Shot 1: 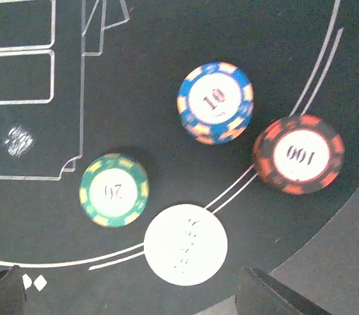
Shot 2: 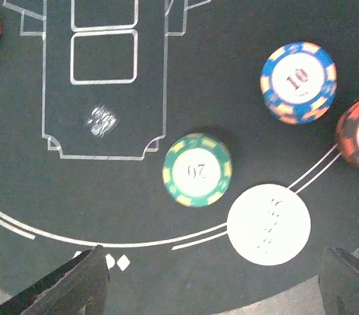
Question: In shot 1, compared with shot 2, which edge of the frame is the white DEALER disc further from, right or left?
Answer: right

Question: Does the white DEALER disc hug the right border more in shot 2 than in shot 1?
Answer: yes

